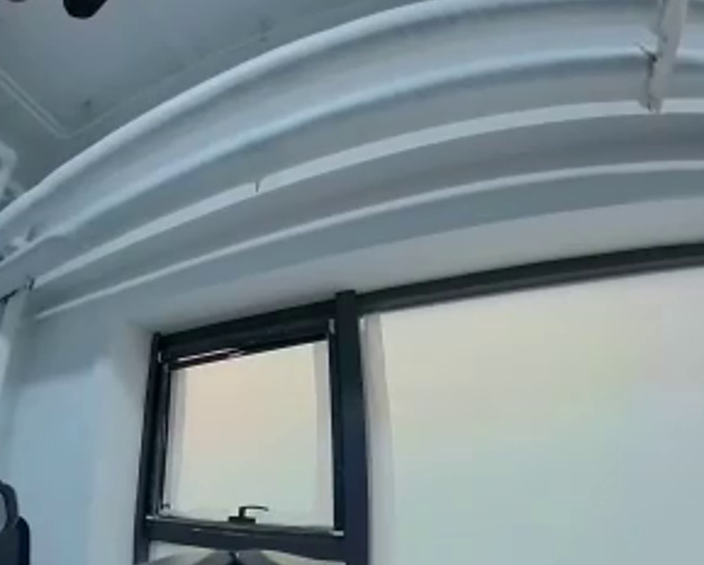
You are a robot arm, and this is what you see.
The spot at pixel <561, 536> has a depth from the camera of 37.3 in.
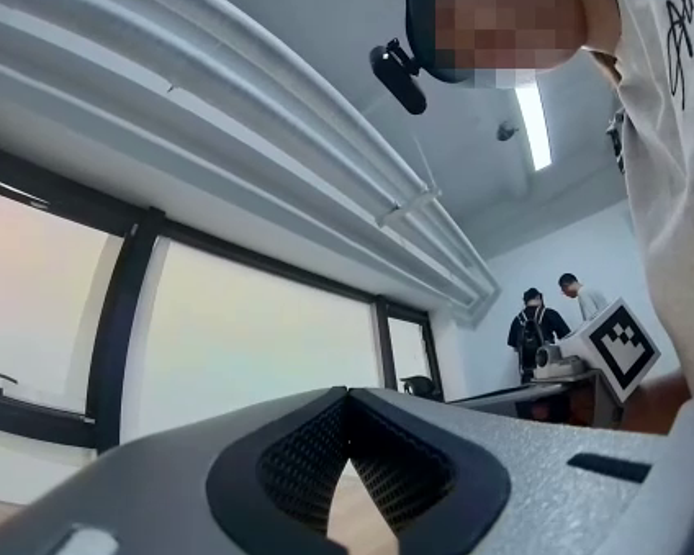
The spot at pixel <319, 184> has a depth from the camera of 47.7 in.
